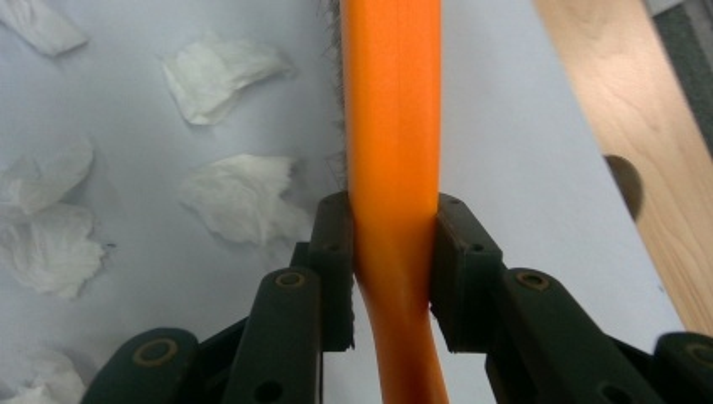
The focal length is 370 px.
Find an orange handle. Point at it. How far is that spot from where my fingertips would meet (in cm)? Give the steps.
Where the fingertips would meet: pixel (384, 223), depth ~ 11.2 cm
Orange handle: pixel (389, 27), depth ~ 7.8 cm
Ahead = object depth - fingertip depth = 7.8 - 11.2 = -3.4 cm
Right of the fingertips ~ -0.2 cm
Down from the fingertips ~ -4.4 cm
Straight-line distance = sqrt(ahead**2 + right**2 + down**2) = sqrt((-3.4)**2 + (-0.2)**2 + (-4.4)**2) = 5.6 cm
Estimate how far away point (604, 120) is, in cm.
22.2
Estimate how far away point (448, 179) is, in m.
0.176
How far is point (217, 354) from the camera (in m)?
0.065
